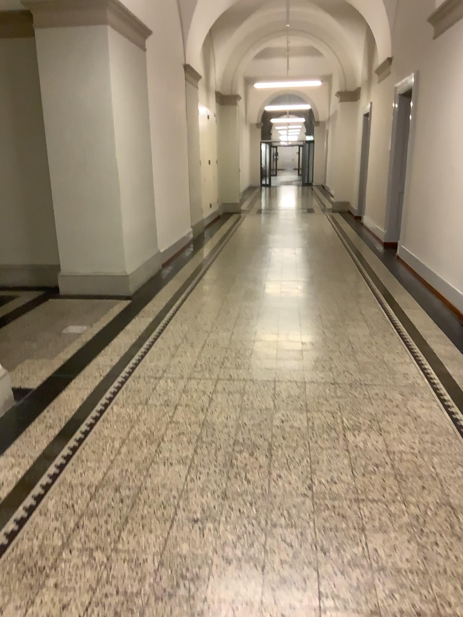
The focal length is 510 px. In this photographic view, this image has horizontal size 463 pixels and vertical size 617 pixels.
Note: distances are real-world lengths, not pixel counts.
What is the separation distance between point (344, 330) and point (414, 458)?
1.94 meters

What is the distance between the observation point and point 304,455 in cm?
264

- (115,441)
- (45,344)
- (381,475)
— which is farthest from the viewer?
(45,344)

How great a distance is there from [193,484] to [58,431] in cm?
94

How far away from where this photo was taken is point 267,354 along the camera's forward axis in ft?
13.1

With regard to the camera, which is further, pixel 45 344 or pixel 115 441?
pixel 45 344

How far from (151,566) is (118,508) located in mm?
393

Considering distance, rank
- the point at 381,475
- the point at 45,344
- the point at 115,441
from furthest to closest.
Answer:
the point at 45,344 > the point at 115,441 > the point at 381,475

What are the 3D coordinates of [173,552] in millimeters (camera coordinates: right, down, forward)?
(-224, 985, 2021)

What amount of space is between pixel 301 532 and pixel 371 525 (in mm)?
300

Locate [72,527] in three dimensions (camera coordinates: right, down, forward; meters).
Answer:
(-0.67, 0.95, 2.16)

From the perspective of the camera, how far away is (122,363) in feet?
12.6

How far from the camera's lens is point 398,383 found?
344 cm

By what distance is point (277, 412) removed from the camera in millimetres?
3094

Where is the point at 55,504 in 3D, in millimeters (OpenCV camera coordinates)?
(-788, 910, 2312)

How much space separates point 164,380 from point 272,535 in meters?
1.63

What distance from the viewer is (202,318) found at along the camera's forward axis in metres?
4.88

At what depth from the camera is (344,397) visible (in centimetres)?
325

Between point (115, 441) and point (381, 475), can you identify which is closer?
point (381, 475)

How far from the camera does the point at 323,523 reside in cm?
217

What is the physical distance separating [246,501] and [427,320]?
2948 mm

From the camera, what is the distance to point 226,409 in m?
3.14
